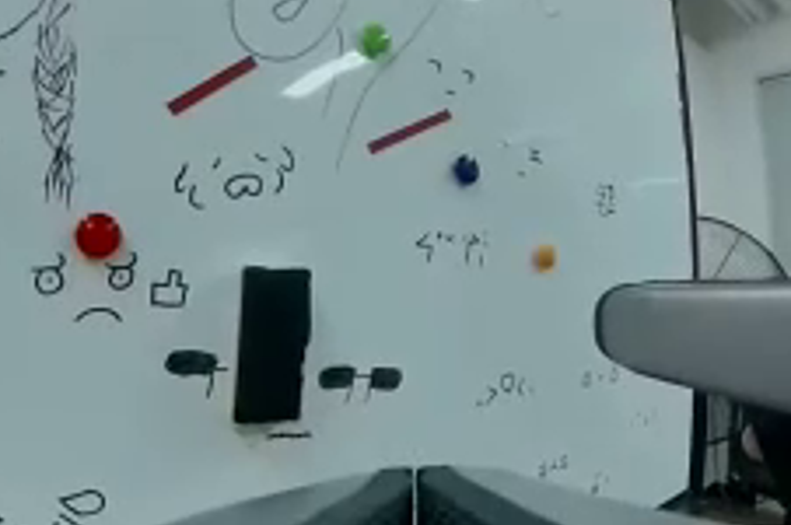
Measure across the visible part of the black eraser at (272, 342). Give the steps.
True size ≈ 11.5 cm
Opposite edges: (267, 423), (278, 266)
Apparent size = sqrt((278 - 267)^2 + (423 - 266)^2) = 157 px
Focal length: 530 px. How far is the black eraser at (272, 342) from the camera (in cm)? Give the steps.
Depth = focal length * true size / apparent size = 530 * 11.5 / 157 = 38.8 cm
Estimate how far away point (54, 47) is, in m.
0.310
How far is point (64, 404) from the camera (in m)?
0.295
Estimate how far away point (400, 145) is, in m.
0.475
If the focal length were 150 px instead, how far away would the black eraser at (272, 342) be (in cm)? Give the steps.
Depth = focal length * true size / apparent size = 150 * 11.5 / 157 = 11.0 cm
